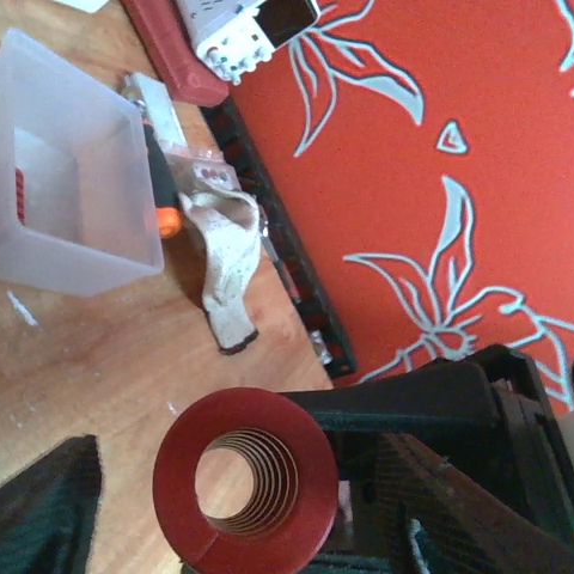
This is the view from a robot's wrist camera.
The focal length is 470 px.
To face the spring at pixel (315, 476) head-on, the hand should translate 1.6 cm right and 0.3 cm down.
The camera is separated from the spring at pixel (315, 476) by 9.5 cm.
